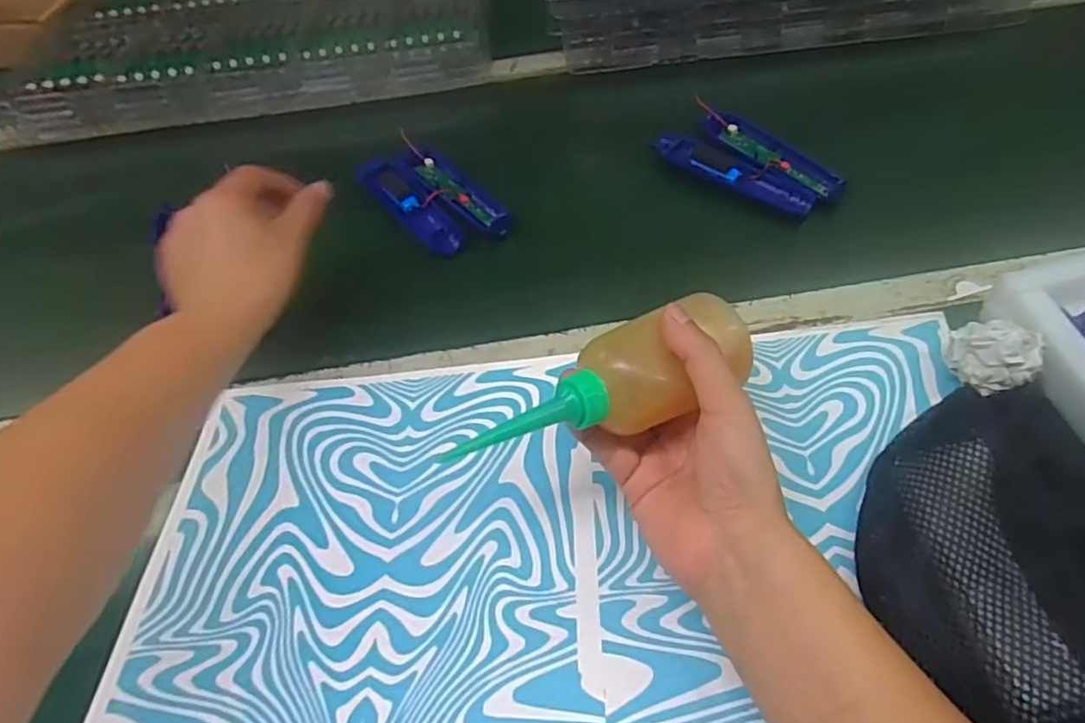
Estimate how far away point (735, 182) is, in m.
0.622
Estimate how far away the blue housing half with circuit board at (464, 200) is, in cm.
62.8
